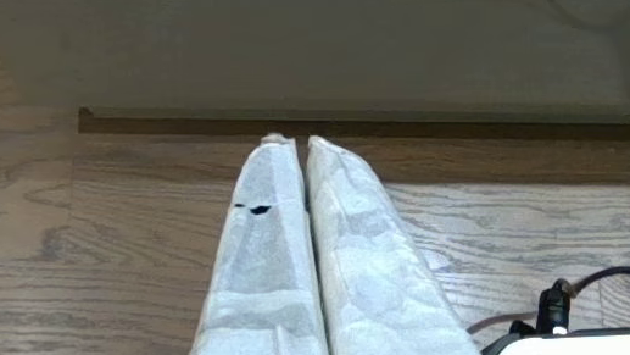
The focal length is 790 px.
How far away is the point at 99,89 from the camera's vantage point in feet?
2.725

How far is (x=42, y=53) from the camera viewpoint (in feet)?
2.474

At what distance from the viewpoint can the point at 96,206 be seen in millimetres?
931

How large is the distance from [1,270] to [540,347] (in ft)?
1.973

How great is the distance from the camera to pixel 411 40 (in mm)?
738

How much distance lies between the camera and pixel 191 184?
94.7cm

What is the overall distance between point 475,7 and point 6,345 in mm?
622

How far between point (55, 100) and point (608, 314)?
0.669 metres

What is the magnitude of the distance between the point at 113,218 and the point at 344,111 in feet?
0.984

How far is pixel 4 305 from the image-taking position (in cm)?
88.8

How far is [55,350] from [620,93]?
26.49 inches

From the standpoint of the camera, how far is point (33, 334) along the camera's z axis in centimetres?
88.1

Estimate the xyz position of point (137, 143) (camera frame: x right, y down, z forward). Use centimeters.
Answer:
(-22.0, -4.1, 95.6)

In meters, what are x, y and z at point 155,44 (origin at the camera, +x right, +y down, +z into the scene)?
(-0.154, -0.126, 0.748)

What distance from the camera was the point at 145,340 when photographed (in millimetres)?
889

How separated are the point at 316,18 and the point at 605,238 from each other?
0.475m

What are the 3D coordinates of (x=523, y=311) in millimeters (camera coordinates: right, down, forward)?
(233, 154, 926)

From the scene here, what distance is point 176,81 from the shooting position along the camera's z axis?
81.7 cm
